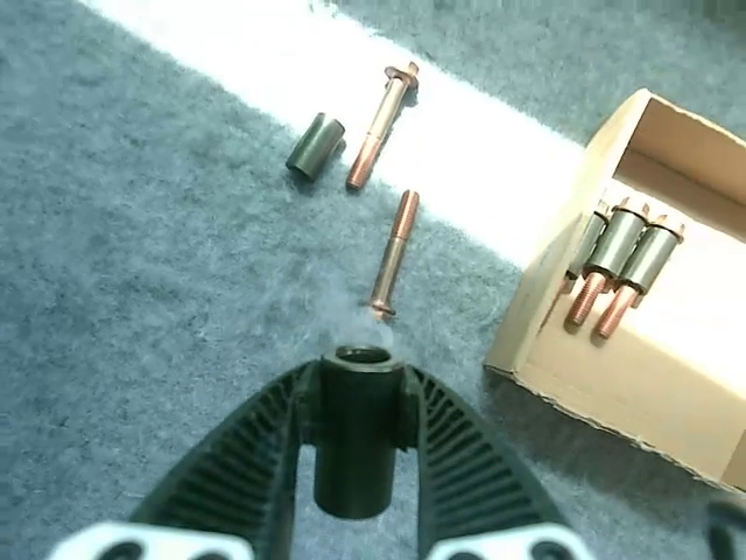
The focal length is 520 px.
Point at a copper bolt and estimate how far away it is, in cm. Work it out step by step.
Position in the image: (402, 81)
Edge pixels: (363, 185), (404, 71)
Size in pixels = sqrt((404 - 363)^2 + (185 - 71)^2) = 121 px
Real size ≈ 6.4 cm
Distance = focal length * real size / size in pixels = 520 * 6.4 / 121 = 27.5 cm
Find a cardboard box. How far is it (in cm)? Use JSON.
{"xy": [664, 384], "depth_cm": 28.6}
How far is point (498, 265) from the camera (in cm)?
28.8
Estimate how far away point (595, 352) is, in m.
0.285
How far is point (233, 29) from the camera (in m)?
0.292
